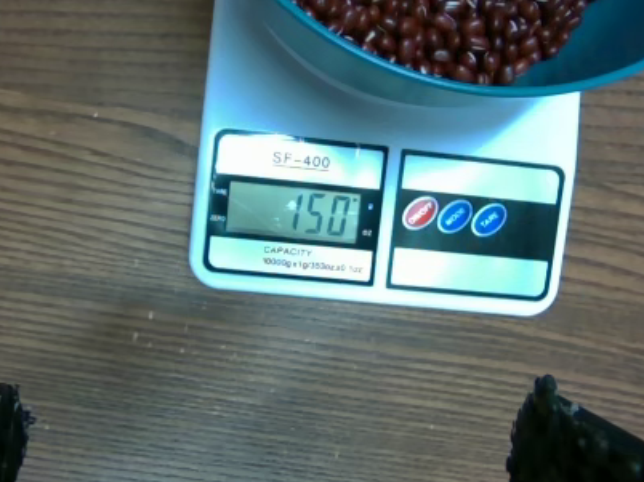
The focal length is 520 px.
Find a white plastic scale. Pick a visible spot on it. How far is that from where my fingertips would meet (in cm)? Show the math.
Where the fingertips would meet: pixel (274, 416), depth ≈ 9.5 cm
White plastic scale: pixel (378, 200), depth ≈ 20.7 cm
Forward = object depth - fingertip depth = 20.7 - 9.5 = 11.2 cm
Right of the fingertips ≈ 4.0 cm
Down from the fingertips ≈ -4.6 cm
Straight-line distance = sqrt(forward^2 + right^2 + down^2) = sqrt(11.2^2 + 4.0^2 + (-4.6)^2) = 12.8 cm
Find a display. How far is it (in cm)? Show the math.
Location: (300, 213)
Edges: (229, 206), (358, 219)
Span in pixels = sqrt((358 - 229)^2 + (219 - 206)^2) = 130 px
Actual span ≈ 5.1 cm
Depth = focal length * actual span / span in pixels = 520 * 5.1 / 130 = 20.4 cm
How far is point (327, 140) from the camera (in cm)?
20.4
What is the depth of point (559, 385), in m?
0.229
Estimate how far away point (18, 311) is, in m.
0.214
